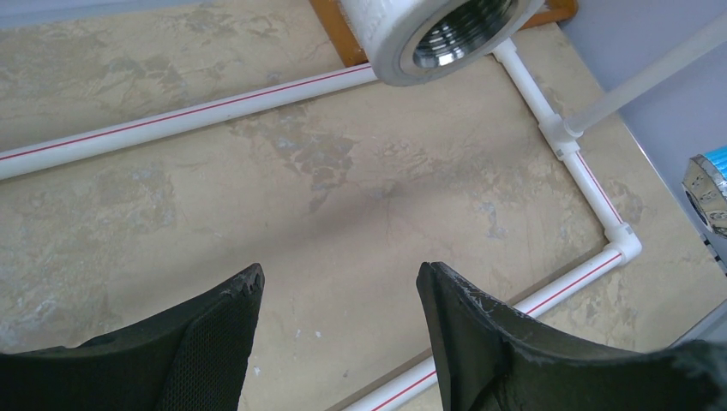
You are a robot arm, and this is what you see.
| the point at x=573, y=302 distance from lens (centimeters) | 50 |
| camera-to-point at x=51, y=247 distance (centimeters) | 36 |
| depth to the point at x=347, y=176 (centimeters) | 47 |
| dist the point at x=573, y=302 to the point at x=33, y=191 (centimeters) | 65 |
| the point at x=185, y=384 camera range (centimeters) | 8 |
